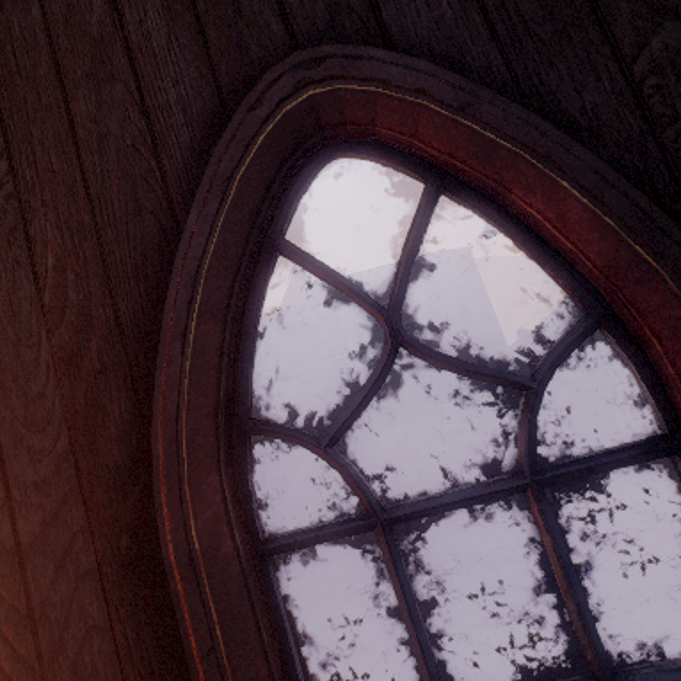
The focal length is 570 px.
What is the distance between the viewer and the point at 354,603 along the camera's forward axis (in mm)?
10216

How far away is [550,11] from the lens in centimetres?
122

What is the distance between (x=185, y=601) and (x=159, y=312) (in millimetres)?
623

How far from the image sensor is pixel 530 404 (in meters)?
1.18

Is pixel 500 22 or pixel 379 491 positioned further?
pixel 379 491

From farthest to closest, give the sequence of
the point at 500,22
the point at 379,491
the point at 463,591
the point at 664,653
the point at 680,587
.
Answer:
the point at 379,491 > the point at 463,591 > the point at 680,587 > the point at 664,653 > the point at 500,22

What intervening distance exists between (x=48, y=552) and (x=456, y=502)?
933 mm

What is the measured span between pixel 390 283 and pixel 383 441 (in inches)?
784

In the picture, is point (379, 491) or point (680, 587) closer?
point (680, 587)

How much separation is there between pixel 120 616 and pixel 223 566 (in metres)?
0.31

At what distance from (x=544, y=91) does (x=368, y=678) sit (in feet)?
22.9

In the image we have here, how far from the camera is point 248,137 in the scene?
3.96ft

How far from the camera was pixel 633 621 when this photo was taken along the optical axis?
7.20m

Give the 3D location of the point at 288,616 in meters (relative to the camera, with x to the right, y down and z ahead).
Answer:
(-0.13, 0.62, 1.33)

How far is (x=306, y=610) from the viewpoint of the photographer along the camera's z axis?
1054 cm

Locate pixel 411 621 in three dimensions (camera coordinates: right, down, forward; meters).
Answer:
(0.13, 0.55, 1.18)

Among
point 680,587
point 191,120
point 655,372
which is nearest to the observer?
point 655,372

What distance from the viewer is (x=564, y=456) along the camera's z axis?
937 centimetres

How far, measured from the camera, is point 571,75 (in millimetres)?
1210

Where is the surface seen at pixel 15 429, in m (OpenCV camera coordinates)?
(-0.81, 0.22, 1.33)

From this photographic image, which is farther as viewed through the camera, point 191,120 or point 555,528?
point 191,120

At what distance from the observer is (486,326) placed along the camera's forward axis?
40.6 meters

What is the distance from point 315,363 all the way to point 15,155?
20893 millimetres
